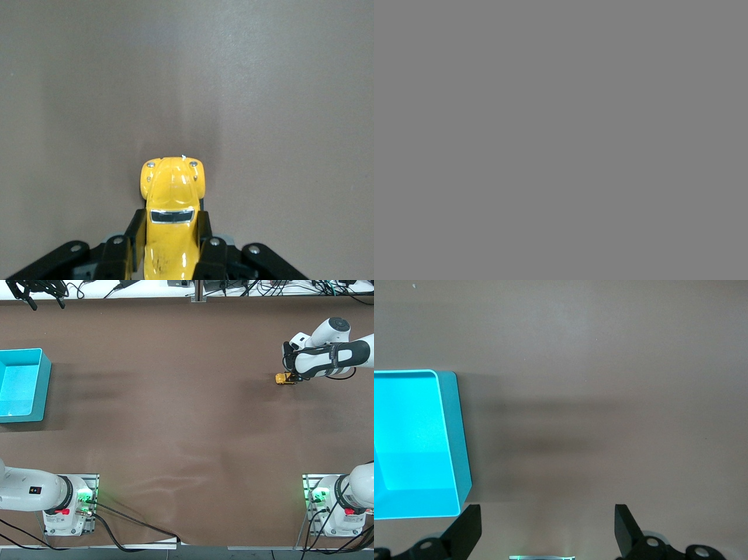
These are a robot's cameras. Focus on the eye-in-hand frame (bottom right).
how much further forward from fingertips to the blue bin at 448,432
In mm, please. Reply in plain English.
To be level with the blue bin at 448,432, the gripper must still advance 287 mm.
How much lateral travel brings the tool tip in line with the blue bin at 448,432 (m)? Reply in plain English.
The lateral shift required before the jaws line up with the blue bin at 448,432 is 0.218 m left.
